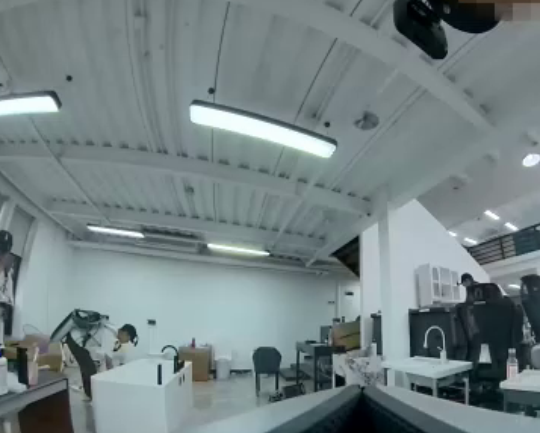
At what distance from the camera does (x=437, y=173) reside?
6.303 feet

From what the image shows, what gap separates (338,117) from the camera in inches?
78.73

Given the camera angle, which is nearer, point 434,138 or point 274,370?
point 434,138

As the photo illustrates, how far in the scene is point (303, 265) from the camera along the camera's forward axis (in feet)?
16.879

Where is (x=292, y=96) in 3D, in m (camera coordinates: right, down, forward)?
(0.136, -0.993, 1.899)

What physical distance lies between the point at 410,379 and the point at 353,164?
2263 millimetres

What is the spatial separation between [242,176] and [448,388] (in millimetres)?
3049

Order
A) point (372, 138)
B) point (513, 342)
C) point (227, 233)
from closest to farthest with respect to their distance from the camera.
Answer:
point (513, 342) → point (372, 138) → point (227, 233)

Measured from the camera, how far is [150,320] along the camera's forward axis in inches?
178.80

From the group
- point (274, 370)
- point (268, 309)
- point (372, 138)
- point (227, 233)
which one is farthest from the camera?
point (268, 309)

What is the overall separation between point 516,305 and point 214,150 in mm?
3206

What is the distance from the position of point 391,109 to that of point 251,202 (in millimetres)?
2304

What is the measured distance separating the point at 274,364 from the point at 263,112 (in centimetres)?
316.5

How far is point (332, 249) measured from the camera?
4226 mm

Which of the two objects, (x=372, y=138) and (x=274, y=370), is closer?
(x=372, y=138)

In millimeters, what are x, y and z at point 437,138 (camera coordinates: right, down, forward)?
(1544, -872, 1864)

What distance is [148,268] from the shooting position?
194.54 inches

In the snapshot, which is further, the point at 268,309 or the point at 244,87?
the point at 268,309

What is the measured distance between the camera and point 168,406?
5.392 ft

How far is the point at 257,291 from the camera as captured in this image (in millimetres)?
5139

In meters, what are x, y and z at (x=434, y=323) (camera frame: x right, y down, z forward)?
(1.571, 1.010, 1.655)

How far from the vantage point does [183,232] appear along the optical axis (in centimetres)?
479.0

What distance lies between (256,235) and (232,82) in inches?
110.98
